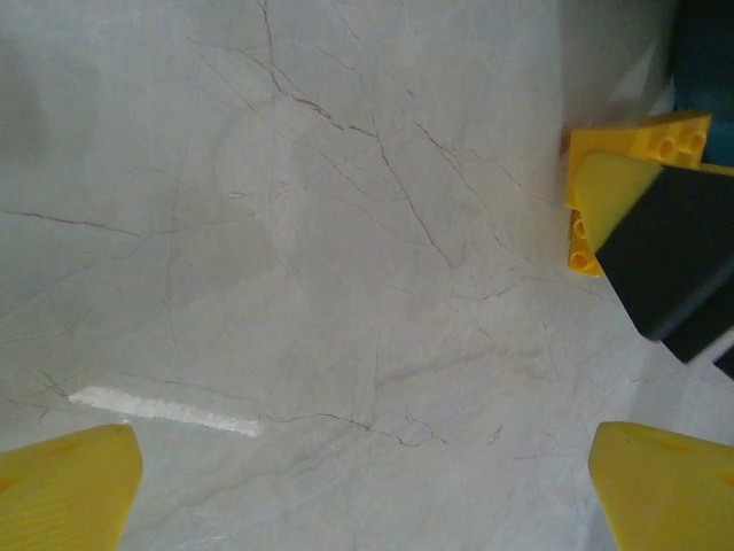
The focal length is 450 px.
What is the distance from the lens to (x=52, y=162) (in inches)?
3.52

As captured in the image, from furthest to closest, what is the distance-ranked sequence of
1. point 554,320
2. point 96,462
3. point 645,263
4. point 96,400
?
point 554,320 > point 645,263 > point 96,400 > point 96,462

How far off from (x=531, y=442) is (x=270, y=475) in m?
0.165

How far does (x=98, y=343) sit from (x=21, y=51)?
61 mm

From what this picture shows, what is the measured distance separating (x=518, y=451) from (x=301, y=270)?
0.600ft

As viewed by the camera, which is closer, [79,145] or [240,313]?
[79,145]

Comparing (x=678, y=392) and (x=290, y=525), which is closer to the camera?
(x=290, y=525)

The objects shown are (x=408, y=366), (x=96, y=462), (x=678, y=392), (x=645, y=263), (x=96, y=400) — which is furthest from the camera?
(x=678, y=392)

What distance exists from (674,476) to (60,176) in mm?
124

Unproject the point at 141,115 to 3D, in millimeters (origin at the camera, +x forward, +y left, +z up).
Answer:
(96, 47, 35)

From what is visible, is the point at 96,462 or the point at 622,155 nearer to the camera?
the point at 96,462

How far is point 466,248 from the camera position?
170mm

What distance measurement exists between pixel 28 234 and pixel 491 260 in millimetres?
151

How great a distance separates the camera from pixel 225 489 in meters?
0.138

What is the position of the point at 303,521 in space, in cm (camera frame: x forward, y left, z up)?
(16.2, 2.1, -8.9)

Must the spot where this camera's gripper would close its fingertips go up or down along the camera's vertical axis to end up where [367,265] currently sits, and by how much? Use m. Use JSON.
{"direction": "up", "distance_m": 0.039}

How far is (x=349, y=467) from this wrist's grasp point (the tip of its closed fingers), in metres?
0.083

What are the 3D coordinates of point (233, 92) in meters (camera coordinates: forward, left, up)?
(0.106, 0.030, 0.044)

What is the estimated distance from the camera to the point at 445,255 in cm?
16.5

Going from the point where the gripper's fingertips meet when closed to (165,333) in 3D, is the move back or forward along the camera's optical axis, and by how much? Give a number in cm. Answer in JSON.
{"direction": "forward", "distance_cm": 2.0}

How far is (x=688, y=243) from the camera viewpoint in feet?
0.444

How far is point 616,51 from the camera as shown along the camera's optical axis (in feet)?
0.624

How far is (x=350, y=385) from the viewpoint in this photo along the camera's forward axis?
0.156 meters

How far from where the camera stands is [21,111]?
8.5 cm

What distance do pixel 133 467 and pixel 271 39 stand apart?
0.330 ft

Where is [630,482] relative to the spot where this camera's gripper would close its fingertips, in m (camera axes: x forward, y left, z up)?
(-0.012, -0.048, -0.002)

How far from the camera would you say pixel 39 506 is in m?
0.066
